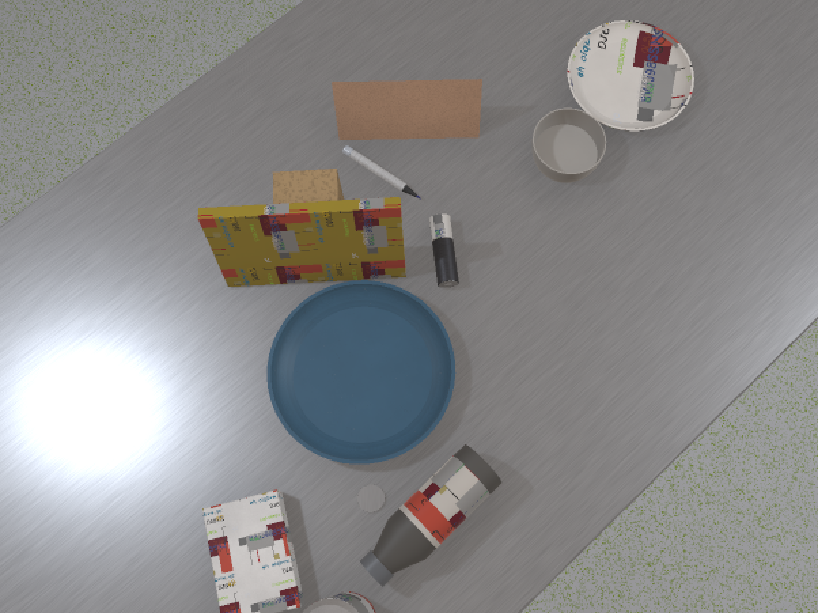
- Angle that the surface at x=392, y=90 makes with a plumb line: 18 deg
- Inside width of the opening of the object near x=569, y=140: 7.0 centimetres
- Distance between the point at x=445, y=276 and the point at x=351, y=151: 16.9 centimetres
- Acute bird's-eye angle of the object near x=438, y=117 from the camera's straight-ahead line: 86 deg
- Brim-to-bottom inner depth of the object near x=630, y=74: 1.3 centimetres
